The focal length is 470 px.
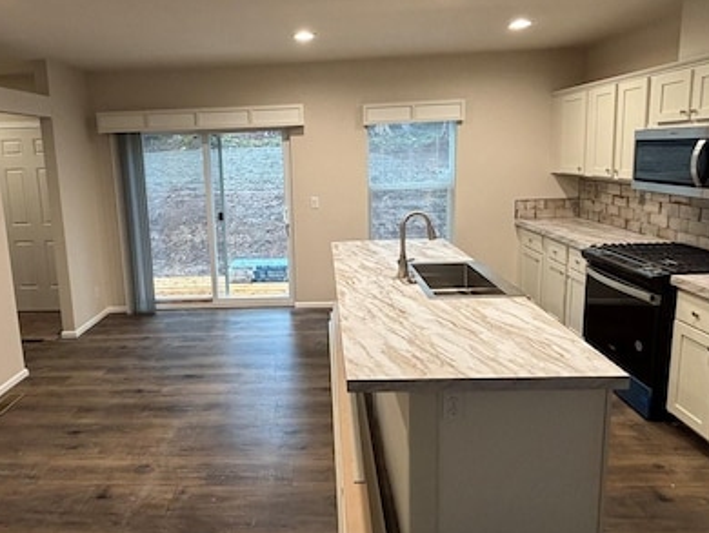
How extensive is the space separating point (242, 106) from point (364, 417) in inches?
126

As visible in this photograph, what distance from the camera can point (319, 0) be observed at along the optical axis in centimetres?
261

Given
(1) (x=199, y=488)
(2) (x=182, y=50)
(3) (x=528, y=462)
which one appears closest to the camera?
(3) (x=528, y=462)

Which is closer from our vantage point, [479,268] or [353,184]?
[479,268]

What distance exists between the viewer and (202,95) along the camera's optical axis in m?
4.46

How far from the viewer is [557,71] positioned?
4.60m

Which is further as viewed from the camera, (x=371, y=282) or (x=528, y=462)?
(x=371, y=282)

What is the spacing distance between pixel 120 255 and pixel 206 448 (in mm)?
2969

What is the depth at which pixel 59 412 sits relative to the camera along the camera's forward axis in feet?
9.93

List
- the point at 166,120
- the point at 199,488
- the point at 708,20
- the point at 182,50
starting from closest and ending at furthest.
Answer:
the point at 199,488, the point at 708,20, the point at 182,50, the point at 166,120

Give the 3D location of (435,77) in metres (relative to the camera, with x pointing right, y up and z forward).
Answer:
(0.75, 1.86, 4.56)

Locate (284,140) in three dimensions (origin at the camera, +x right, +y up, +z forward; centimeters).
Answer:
(-75, 131, 468)

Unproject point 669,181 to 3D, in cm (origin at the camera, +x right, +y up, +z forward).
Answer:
(189, 55, 310)

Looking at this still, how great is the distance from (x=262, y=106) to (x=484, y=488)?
3.87m

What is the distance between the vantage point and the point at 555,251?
416cm

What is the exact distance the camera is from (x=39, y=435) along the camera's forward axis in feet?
9.09

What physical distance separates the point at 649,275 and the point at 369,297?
5.44 feet

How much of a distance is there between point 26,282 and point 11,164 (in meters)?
1.31

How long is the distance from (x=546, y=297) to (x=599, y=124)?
150cm

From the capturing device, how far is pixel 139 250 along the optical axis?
4.81 m

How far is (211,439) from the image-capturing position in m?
2.79

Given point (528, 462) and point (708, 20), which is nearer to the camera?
point (528, 462)

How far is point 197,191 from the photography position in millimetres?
4862
